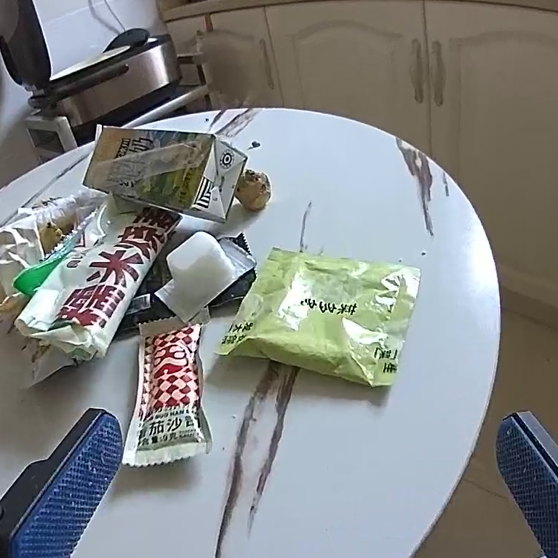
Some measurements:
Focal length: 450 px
<question>Viewing this photo upside down, on which side of the red-lettered wrapper does the white block at <196, 266> appear: left or right?</question>
<answer>Left.</answer>
<question>Is the flat green packet at <324, 319> the wrong answer to 'which is more to the left in this image, the flat green packet at <324, 319> or the red-checked sachet at <169, 393>?'</question>
<answer>Yes.</answer>
<question>To reach the carton at <164, 172> from the image centre, should the gripper move away from or towards the image's right edge?</question>
<answer>Away from.</answer>
<question>A lid slides in horizontally and hides the red-lettered wrapper only after hiding the white block at <196, 266>. From which side of the image does it enter: right or left?</question>
<answer>Right.</answer>
